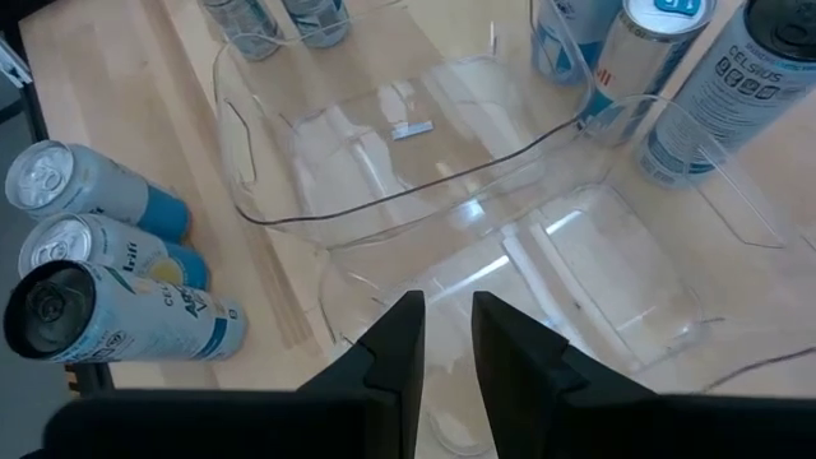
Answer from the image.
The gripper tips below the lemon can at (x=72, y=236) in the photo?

Yep.

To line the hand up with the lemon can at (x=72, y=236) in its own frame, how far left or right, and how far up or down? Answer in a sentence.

It's 23.8 centimetres to the left and 4.4 centimetres down in the gripper's frame.

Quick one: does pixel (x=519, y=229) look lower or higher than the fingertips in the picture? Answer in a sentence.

Pixel (x=519, y=229) is higher in the picture.

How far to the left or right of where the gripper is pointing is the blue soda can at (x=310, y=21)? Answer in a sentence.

The side-to-side move that centers the gripper on the blue soda can at (x=310, y=21) is 11.1 centimetres to the left.

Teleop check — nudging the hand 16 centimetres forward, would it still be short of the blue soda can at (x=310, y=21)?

yep

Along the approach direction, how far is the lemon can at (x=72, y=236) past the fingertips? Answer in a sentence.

The lemon can at (x=72, y=236) lies ahead of the gripper tips, along the gripper axis, by 16.1 centimetres.

